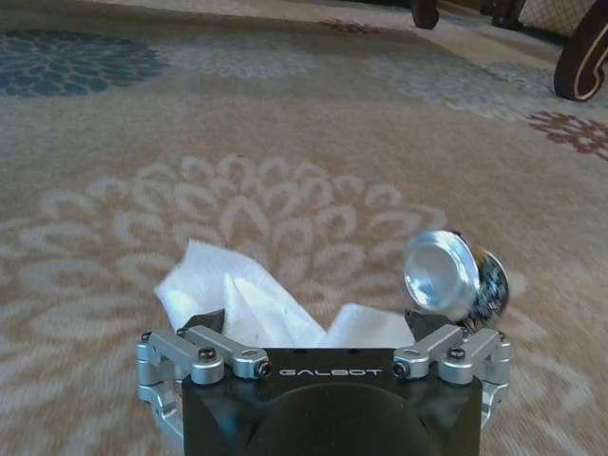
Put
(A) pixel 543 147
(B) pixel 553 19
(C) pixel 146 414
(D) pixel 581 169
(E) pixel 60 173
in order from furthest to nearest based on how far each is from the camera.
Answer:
1. (B) pixel 553 19
2. (A) pixel 543 147
3. (D) pixel 581 169
4. (E) pixel 60 173
5. (C) pixel 146 414

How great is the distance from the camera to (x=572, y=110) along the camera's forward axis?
2.455 feet

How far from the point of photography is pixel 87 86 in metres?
0.549

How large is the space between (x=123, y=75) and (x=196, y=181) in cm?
34.9

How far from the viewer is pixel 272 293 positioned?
0.258 m

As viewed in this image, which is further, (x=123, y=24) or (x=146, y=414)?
(x=123, y=24)

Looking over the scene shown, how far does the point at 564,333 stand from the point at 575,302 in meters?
0.044

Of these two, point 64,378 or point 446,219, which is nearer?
point 64,378

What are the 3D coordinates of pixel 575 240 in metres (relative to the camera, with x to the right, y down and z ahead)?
(0.285, 0.010, 0.380)

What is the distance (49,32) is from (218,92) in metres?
0.442

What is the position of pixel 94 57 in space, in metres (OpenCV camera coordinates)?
(-0.365, -0.310, 0.658)

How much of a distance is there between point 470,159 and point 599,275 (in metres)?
0.220

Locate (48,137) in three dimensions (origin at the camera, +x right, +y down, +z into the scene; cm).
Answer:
(-28.4, -10.7, 42.0)

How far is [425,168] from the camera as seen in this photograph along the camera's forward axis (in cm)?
46.9

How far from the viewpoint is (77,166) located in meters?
0.381

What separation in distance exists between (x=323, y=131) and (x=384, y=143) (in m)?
0.086

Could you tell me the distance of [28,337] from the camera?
0.746 ft

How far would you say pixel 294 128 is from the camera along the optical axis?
515 mm

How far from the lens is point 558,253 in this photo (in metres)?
0.360

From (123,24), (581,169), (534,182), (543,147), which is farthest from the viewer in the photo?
(123,24)

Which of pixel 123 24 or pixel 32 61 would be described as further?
pixel 123 24

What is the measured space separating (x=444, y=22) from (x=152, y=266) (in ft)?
5.531

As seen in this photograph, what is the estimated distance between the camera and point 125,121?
475mm
